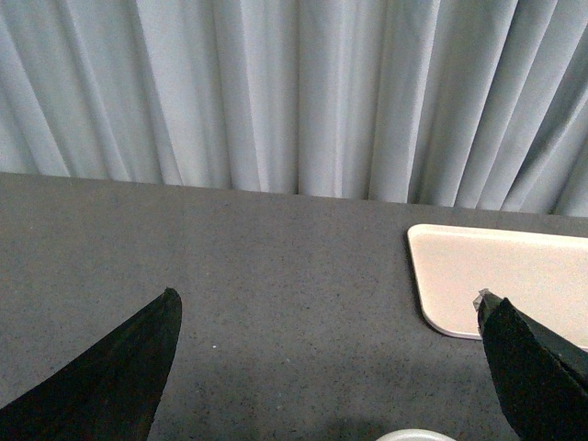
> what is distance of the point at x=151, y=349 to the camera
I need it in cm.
8.2cm
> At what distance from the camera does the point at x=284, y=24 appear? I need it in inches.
22.1in
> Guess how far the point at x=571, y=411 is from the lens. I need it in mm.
69mm
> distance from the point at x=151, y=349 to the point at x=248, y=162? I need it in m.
0.605m
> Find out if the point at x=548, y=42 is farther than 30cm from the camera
yes
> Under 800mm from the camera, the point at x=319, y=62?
yes
